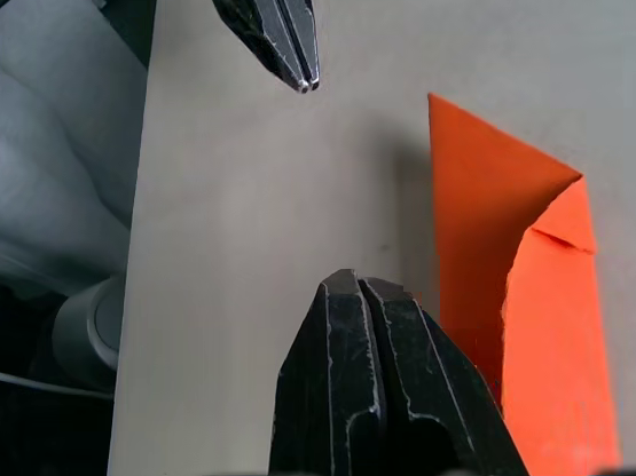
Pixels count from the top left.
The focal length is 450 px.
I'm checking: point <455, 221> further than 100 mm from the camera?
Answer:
Yes.
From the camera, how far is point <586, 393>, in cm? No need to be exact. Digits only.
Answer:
12
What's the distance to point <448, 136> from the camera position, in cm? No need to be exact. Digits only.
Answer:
15
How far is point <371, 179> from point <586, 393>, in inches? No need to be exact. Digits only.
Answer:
4
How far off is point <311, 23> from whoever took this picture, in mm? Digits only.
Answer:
137
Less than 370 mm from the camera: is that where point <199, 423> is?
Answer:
Yes.
